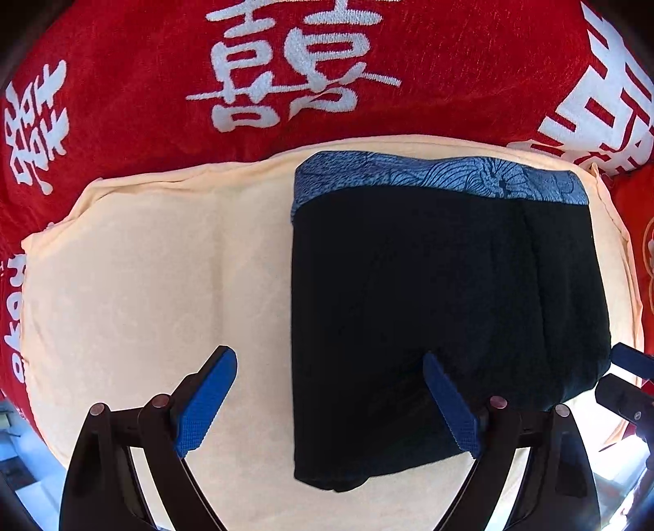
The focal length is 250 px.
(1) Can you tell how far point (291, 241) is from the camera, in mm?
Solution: 217 millimetres
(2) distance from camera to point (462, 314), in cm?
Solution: 12.1 centimetres
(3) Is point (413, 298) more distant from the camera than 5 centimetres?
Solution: yes
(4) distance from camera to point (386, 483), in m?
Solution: 0.157 metres
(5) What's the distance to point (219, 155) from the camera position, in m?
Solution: 0.219 metres
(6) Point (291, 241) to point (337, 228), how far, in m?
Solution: 0.094 metres
